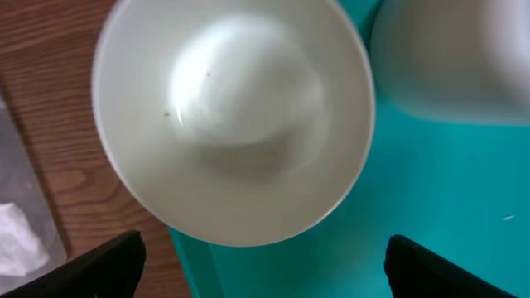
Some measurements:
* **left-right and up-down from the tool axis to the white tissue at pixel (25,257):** left: 18.3 cm and down: 9.0 cm
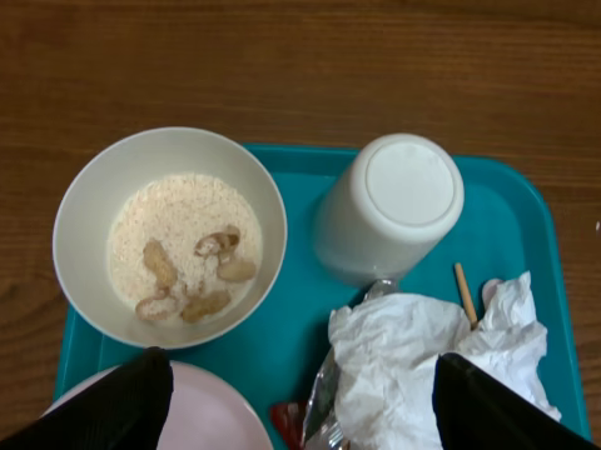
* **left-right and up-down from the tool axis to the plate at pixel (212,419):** left: 4.8 cm and down: 11.3 cm
